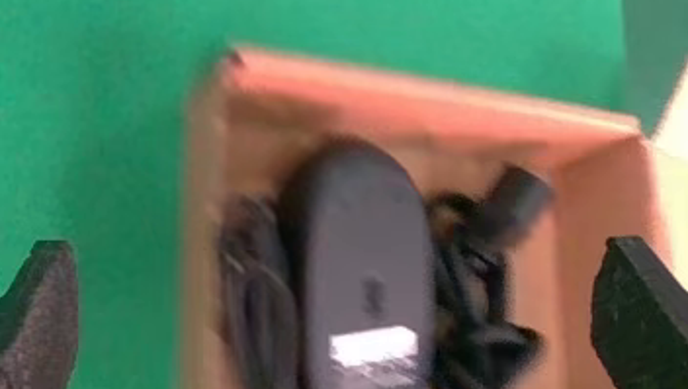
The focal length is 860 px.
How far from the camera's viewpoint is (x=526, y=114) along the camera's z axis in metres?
0.330

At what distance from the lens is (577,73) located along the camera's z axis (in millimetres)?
409

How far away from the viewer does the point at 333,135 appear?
331 mm

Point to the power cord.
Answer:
(479,358)

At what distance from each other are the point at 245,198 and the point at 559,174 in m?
0.148

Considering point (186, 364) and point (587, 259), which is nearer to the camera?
point (186, 364)

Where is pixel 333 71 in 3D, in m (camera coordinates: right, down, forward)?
(-0.004, -0.042, 0.292)

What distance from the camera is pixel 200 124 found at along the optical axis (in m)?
0.296

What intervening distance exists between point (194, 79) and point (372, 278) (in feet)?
0.327

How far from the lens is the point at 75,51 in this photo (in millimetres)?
300

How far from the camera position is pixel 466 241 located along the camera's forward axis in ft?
1.118

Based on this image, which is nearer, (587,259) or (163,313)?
(163,313)

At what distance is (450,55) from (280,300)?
0.482ft

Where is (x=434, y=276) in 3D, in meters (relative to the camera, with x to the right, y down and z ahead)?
(0.034, 0.032, 0.333)

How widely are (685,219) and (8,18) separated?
278 millimetres

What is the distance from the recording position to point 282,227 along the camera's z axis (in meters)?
0.304

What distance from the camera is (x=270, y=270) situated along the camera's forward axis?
29.1 cm
